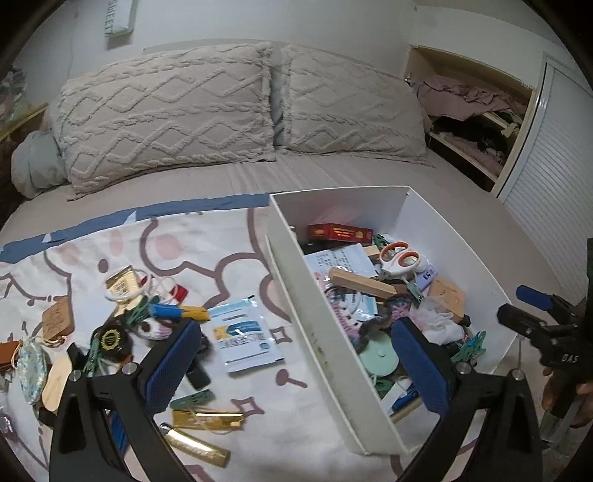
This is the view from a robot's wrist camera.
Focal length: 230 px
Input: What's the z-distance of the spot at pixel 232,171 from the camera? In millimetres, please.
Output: 567 millimetres
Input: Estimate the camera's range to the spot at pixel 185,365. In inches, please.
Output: 3.3 inches
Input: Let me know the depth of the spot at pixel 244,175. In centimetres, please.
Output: 56.0 centimetres
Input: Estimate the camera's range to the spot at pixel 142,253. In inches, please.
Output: 11.9 inches
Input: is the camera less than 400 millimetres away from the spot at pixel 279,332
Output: yes
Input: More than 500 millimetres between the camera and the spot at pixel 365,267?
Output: no
